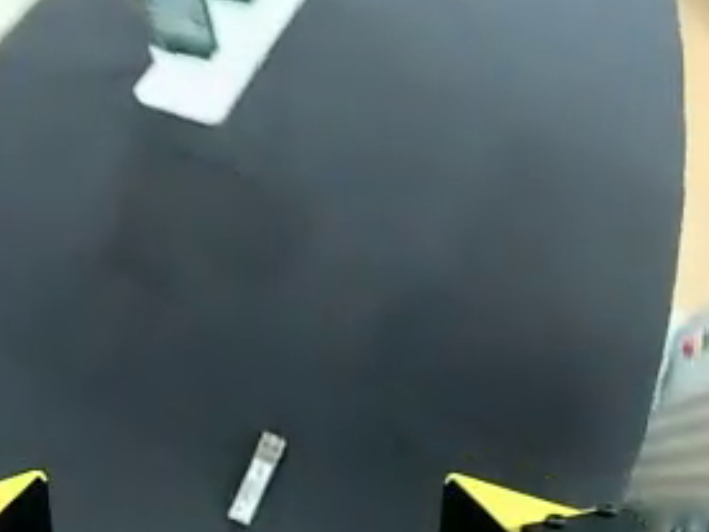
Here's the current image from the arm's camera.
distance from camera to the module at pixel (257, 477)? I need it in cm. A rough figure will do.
30cm

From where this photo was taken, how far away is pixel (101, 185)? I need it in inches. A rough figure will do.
15in

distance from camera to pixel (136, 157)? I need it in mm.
391mm

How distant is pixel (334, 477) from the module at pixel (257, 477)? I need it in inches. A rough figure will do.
2in

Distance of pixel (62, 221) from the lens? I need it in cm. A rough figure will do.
37cm

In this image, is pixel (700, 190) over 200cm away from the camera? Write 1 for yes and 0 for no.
0

